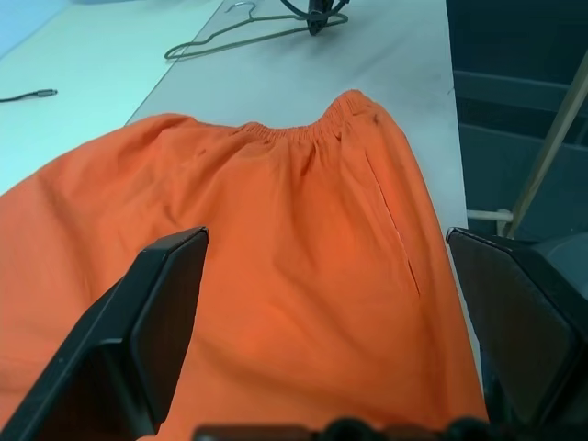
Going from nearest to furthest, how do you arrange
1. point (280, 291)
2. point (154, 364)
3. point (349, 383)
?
point (154, 364), point (349, 383), point (280, 291)

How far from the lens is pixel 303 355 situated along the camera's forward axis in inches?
7.92

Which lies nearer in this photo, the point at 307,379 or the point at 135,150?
the point at 307,379

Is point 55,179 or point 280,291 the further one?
point 55,179

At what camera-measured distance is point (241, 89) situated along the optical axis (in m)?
0.440

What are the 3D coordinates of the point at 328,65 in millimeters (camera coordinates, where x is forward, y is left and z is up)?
(443, -46, 191)

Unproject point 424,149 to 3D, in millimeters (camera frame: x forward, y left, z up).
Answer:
(317, -118, 63)

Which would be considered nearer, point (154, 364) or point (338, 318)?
point (154, 364)

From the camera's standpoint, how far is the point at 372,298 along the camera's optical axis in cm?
21.9

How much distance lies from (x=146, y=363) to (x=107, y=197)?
0.293 metres

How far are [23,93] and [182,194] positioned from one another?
443 millimetres

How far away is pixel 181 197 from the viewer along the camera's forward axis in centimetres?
27.6

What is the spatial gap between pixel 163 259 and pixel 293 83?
0.393 m

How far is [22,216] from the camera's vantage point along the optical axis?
31.4cm

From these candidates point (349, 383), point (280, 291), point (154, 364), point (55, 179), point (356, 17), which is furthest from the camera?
point (356, 17)

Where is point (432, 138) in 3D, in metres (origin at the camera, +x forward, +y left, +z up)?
(0.326, -0.128, 0.075)

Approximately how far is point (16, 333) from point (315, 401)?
8.57 inches

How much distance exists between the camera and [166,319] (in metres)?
0.073

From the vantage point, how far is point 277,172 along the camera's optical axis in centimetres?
27.6

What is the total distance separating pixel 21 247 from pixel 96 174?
0.296 ft

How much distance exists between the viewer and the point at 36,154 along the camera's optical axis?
0.421 m

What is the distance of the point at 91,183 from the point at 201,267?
29.3 centimetres

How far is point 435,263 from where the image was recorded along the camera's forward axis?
0.205 m
